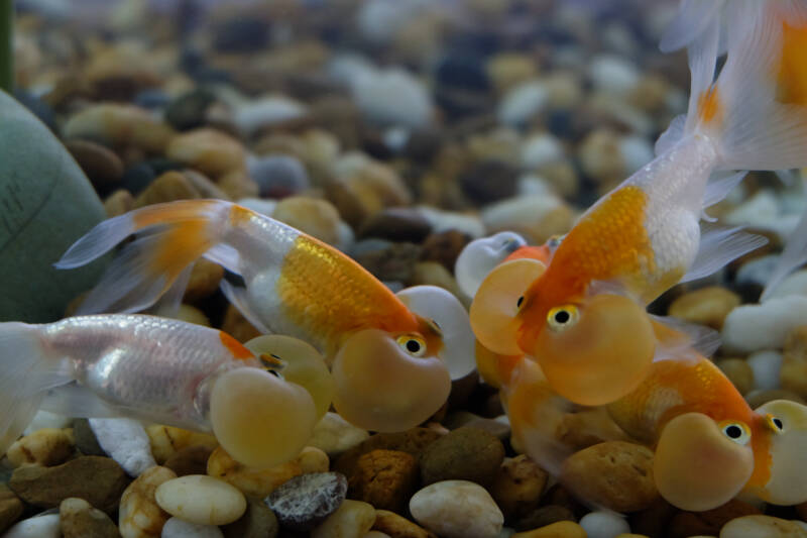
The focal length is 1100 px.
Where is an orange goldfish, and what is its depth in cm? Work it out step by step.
Location: (296, 303)
Edge pixels: (99, 224), (465, 372)
Apparent size = √((465 − 99)² + (372 − 224)²) = 395 px
Physical size ≈ 9.8 cm
Depth = focal length × physical size / apparent size = 1100 × 9.8 / 395 = 27.3 cm
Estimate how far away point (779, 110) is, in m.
0.271
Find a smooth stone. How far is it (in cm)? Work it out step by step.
Location: (72, 482)
Edge pixels: (8, 485), (128, 480)
Apparent size = √((128 − 8)² + (485 − 480)²) = 120 px
Physical size ≈ 2.9 cm
Depth = focal length × physical size / apparent size = 1100 × 2.9 / 120 = 26.6 cm
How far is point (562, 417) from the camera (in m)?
0.281
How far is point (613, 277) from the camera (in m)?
0.251
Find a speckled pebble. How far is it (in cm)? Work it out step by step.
Location: (201, 500)
Edge pixels: (154, 493), (245, 507)
Apparent size = √((245 − 154)² + (507 − 493)²) = 92 px
Physical size ≈ 2.1 cm
Depth = focal length × physical size / apparent size = 1100 × 2.1 / 92 = 25.1 cm
